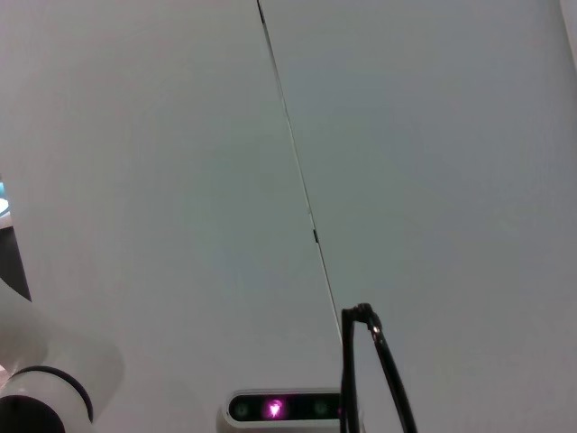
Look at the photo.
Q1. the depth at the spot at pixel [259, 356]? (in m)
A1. around 0.730 metres

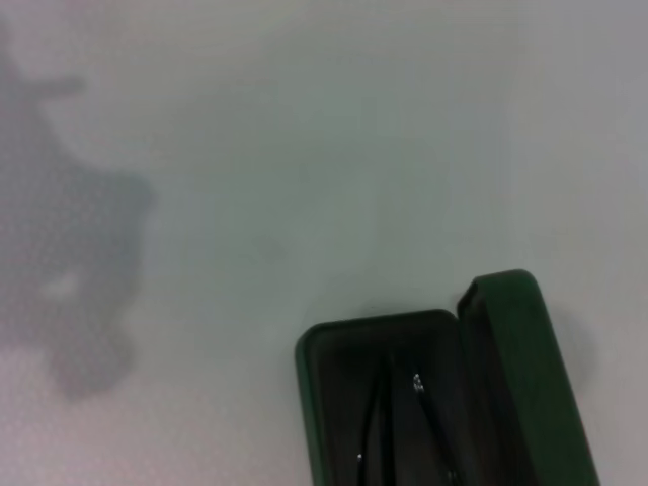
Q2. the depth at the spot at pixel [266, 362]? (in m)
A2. around 0.218 metres

